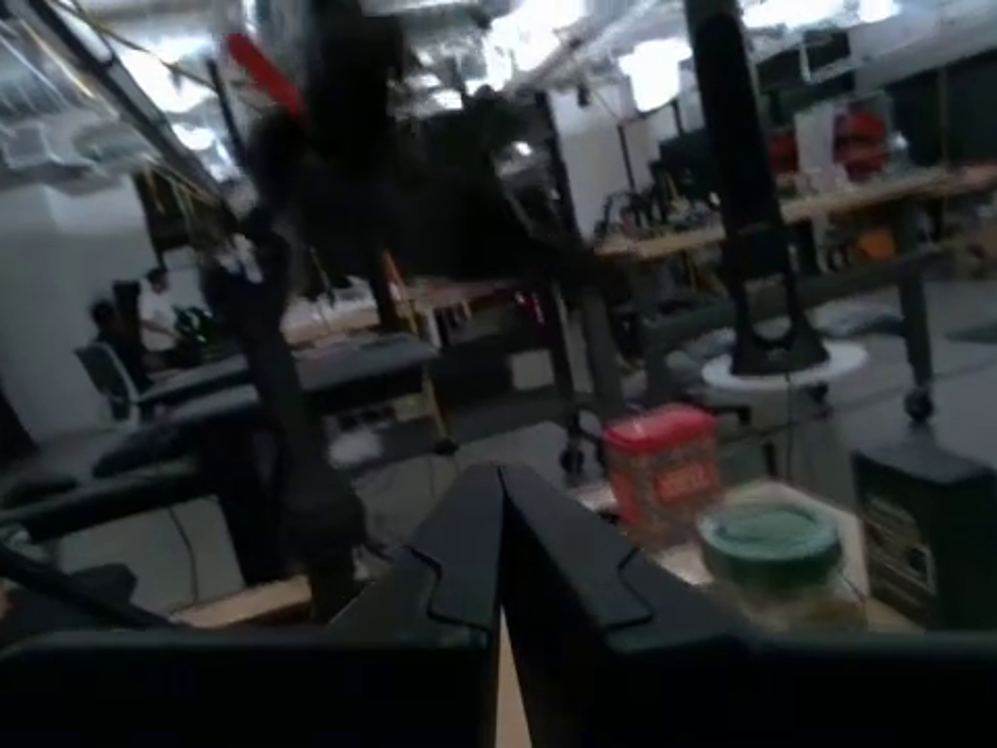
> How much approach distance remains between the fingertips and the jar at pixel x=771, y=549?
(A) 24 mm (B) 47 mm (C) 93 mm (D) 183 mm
(C) 93 mm
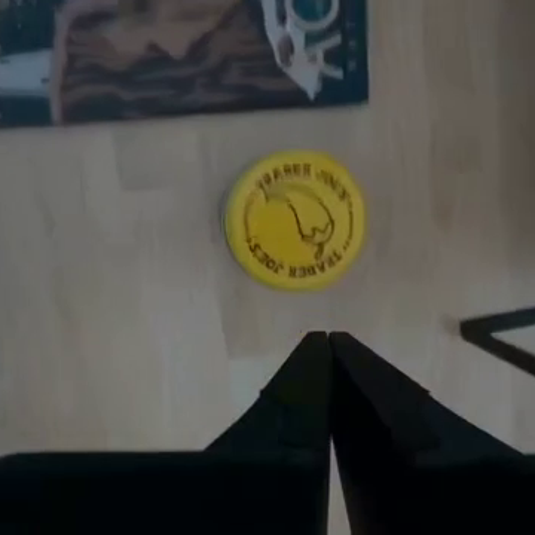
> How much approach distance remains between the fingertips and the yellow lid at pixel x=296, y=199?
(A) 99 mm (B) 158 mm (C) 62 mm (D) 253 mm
(B) 158 mm
